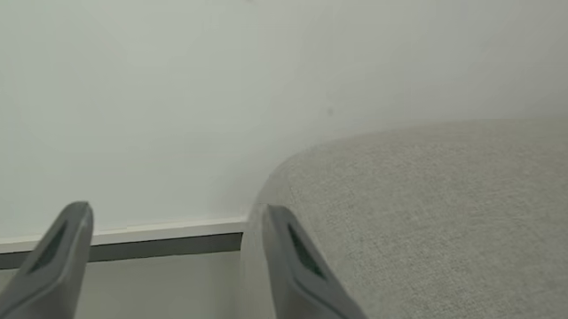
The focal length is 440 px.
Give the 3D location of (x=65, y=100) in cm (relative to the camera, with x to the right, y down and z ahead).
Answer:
(-30.5, -8.6, 56.7)

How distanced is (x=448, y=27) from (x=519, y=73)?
0.457 ft

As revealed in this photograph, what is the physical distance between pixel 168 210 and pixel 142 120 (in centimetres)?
16.7

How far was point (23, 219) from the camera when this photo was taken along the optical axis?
0.64 metres

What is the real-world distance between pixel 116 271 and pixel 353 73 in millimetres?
495

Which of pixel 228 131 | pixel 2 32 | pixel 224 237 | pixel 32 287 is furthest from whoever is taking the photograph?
pixel 224 237

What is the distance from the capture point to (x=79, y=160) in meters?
0.62

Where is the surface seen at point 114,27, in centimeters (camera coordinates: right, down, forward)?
(-21.8, -17.4, 53.9)

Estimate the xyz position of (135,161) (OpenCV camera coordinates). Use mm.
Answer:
(-227, 1, 639)

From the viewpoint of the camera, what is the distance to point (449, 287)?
259 millimetres

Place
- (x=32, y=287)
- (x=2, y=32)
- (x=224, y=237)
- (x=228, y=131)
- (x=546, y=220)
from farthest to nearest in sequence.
1. (x=224, y=237)
2. (x=228, y=131)
3. (x=2, y=32)
4. (x=546, y=220)
5. (x=32, y=287)

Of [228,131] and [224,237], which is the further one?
[224,237]

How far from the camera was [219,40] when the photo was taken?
0.58 meters

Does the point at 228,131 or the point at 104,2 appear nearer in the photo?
the point at 104,2

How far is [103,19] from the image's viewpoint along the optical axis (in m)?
0.53

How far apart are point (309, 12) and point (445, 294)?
42.9 cm

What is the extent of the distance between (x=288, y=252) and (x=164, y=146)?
0.57 meters

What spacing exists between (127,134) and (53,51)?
0.498 feet

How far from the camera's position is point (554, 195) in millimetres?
313

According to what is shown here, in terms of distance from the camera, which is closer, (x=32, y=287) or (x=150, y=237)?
(x=32, y=287)

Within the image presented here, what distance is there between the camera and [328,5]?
0.59 metres

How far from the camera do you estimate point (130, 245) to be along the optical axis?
71.0 cm

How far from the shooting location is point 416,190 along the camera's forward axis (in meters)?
0.33
